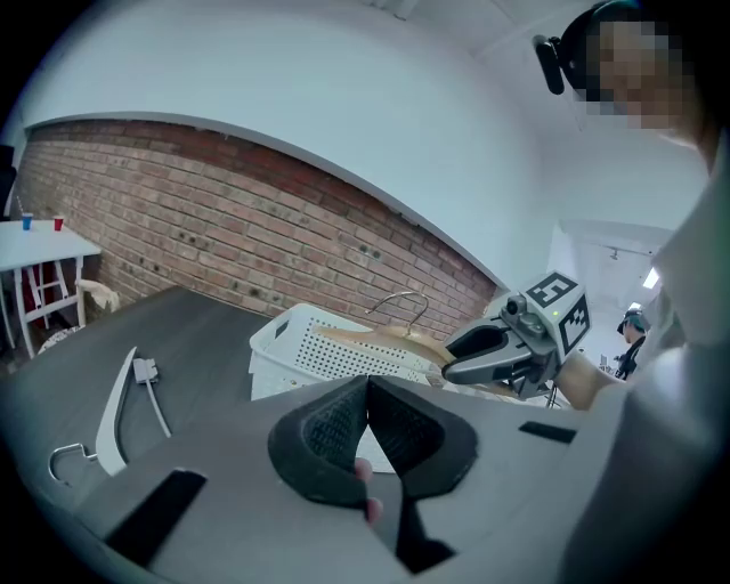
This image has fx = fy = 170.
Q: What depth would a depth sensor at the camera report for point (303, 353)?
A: Around 434 mm.
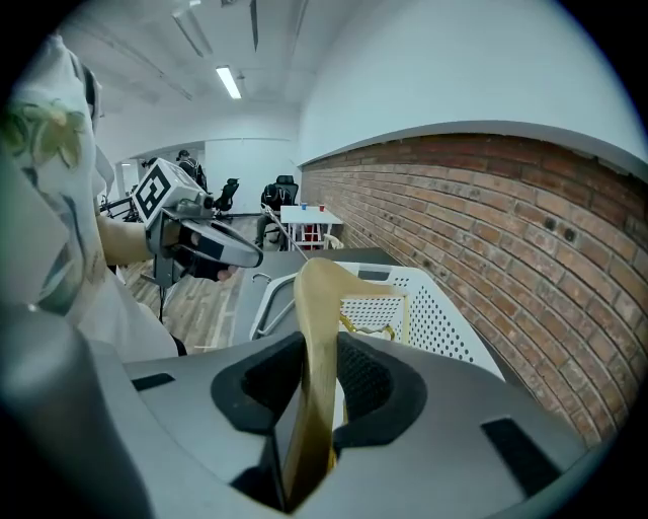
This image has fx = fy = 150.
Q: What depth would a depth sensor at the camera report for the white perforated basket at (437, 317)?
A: Around 257 mm.
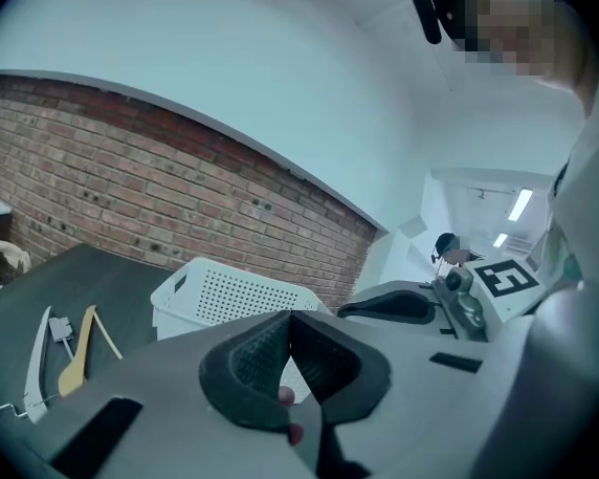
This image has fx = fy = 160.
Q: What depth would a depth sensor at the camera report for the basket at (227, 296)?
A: Around 415 mm.
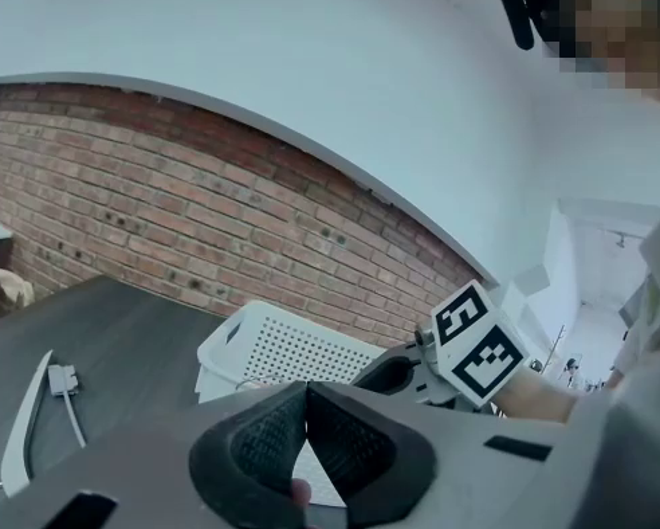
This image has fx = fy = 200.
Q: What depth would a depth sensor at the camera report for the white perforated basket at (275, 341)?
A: Around 399 mm.
